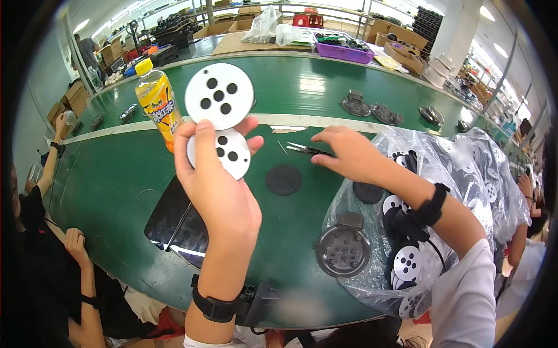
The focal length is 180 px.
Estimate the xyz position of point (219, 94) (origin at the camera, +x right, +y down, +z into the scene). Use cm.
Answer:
(-5.8, -6.9, 14.4)

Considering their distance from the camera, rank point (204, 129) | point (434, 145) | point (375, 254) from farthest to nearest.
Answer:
point (434, 145), point (375, 254), point (204, 129)

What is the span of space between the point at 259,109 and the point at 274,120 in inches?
47.29

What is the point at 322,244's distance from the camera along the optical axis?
259mm

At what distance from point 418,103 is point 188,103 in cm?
119.8

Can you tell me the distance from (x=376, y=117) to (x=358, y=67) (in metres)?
0.40

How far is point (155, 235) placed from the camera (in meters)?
0.24

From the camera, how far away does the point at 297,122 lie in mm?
399

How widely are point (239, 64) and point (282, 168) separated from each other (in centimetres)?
87.6

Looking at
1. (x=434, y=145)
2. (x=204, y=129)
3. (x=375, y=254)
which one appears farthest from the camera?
(x=434, y=145)

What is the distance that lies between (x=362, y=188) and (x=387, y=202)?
60 millimetres

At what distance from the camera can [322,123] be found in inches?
15.93

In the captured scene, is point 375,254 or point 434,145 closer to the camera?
point 375,254

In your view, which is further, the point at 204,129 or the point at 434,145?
the point at 434,145

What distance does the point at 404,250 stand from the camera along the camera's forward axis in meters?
0.23

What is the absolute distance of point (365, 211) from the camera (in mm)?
292

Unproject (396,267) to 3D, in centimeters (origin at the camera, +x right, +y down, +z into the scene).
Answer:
(18.7, 16.0, 22.2)

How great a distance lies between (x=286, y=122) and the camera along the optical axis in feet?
1.31

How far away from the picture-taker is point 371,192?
0.31 metres

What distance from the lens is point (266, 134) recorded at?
0.38 m

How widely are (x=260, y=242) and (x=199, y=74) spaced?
9.61 inches

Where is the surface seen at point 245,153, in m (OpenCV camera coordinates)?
(-0.040, -0.018, 0.176)
